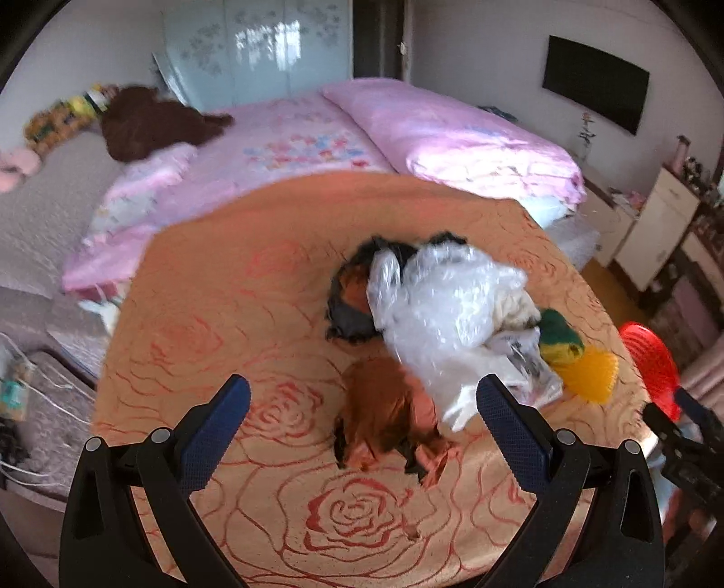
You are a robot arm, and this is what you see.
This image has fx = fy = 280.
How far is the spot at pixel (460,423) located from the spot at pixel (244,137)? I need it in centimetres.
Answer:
134.6 cm.
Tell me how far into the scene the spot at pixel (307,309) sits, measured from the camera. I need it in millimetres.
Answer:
254 mm.
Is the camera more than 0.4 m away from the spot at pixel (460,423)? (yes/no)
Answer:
No.
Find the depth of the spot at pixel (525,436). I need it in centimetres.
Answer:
6.6 cm.
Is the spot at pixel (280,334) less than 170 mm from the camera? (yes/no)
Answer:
No.
